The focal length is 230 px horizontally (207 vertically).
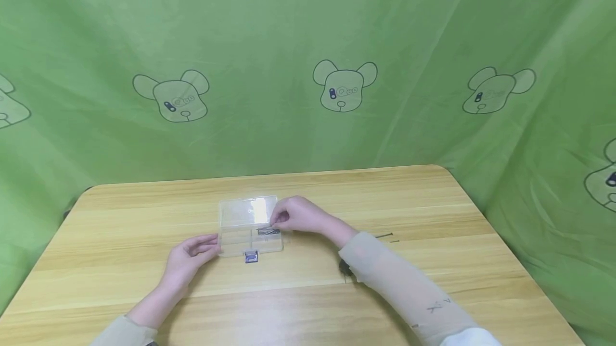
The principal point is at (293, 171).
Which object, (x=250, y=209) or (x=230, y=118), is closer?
(x=230, y=118)

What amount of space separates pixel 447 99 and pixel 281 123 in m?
0.366

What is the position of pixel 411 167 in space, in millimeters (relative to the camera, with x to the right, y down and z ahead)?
(342, -12, 674)

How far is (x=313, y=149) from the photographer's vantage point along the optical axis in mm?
587

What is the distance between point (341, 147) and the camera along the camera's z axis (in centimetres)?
59.2

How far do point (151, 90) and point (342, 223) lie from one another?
432 millimetres

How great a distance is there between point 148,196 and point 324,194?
0.439 m

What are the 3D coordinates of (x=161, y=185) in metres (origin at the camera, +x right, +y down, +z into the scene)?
(-0.342, 0.039, 0.599)

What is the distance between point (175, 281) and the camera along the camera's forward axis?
0.391 meters

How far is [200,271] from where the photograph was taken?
1.530ft

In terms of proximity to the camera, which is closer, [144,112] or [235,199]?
[144,112]

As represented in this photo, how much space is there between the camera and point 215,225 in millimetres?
540

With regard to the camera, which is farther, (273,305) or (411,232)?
(411,232)

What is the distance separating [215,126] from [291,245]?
1.095 feet

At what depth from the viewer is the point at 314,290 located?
445mm

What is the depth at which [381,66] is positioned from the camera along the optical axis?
0.426m

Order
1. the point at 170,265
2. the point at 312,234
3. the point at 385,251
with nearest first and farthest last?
the point at 385,251 < the point at 170,265 < the point at 312,234

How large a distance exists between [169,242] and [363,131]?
20.43 inches

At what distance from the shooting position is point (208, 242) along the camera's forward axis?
0.493 meters

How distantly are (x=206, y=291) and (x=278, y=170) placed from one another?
0.352m

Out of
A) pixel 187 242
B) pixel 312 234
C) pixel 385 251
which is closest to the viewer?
pixel 385 251

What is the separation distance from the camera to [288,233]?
527mm

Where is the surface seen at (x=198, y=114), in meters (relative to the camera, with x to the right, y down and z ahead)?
(-0.192, -0.130, 0.472)
